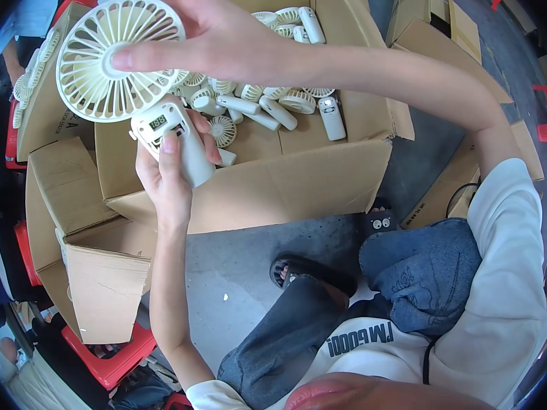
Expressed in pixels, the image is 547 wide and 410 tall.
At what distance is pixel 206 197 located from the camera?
315mm

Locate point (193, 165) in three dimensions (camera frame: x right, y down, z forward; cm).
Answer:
(-7.6, -3.8, 18.9)

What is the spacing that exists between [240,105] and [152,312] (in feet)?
1.480

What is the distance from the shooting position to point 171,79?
0.112 metres

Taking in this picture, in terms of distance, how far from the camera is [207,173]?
0.689 ft

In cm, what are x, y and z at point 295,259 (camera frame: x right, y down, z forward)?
(6.6, 16.2, 61.2)

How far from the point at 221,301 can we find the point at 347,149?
2.233 feet

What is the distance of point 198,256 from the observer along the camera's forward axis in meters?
0.676

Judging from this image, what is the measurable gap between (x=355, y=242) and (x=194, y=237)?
1.658 ft

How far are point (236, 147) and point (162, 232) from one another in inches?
15.36

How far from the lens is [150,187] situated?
0.174m

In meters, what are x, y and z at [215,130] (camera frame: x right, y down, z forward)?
(-0.154, -0.198, 0.522)

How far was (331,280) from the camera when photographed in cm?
59.0

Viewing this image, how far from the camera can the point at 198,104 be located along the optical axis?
1.437 feet

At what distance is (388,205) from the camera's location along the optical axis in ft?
1.702

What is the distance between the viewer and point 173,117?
0.459ft

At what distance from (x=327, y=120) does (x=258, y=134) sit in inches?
7.34

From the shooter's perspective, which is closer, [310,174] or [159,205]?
[159,205]

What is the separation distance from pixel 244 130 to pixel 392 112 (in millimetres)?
412
